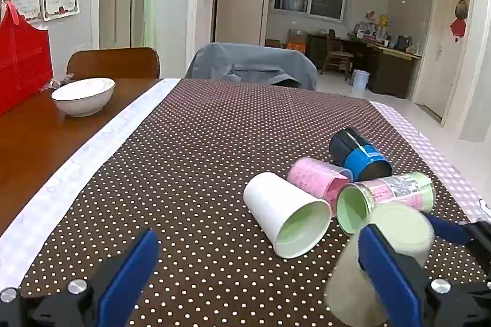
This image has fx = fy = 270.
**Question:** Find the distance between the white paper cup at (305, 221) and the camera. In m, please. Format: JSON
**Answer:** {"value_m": 0.295}

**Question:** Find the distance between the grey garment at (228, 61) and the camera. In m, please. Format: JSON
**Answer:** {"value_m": 1.018}

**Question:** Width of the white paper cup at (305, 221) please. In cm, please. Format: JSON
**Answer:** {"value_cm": 6.1}

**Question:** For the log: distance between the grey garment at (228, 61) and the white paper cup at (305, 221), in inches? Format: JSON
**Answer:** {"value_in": 33.9}

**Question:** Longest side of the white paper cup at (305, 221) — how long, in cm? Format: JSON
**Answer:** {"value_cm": 10.0}

